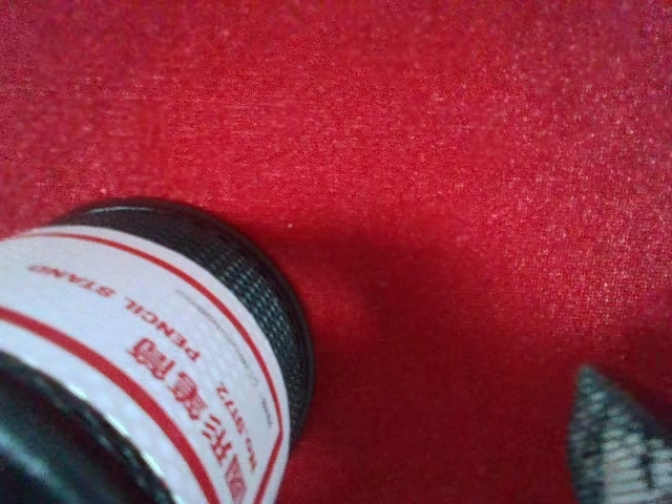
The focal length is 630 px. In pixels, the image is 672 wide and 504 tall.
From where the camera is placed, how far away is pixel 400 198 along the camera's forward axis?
144 millimetres

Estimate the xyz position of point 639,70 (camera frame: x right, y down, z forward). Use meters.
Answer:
(0.065, -0.039, 0.135)

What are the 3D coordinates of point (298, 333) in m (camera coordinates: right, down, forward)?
(-0.008, 0.017, 0.140)

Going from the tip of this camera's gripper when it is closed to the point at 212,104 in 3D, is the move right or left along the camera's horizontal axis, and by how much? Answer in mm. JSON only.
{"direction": "left", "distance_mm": 32}

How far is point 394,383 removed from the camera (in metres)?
0.154

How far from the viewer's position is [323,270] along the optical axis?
149 mm

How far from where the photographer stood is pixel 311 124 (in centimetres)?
14.3

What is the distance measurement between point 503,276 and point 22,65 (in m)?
0.120

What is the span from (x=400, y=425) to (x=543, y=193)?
65mm

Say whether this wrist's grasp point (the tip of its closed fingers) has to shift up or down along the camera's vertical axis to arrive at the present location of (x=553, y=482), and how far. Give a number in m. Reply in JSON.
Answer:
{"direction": "down", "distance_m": 0.025}

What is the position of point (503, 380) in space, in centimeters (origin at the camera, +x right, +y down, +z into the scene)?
(4.1, 3.0, 15.1)

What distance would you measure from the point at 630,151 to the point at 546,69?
1.01 inches

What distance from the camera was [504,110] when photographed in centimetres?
13.9

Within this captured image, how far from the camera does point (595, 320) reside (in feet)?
0.482

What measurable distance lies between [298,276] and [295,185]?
0.022 meters

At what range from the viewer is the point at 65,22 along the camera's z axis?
0.468ft

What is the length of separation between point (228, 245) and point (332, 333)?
35 millimetres

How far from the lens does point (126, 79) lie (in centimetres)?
14.4

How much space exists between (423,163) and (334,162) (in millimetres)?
20

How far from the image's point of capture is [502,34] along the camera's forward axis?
13.6 cm

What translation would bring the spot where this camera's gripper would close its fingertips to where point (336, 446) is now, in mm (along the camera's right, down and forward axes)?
(-4, 17, 39)

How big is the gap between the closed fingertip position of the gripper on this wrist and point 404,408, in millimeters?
38
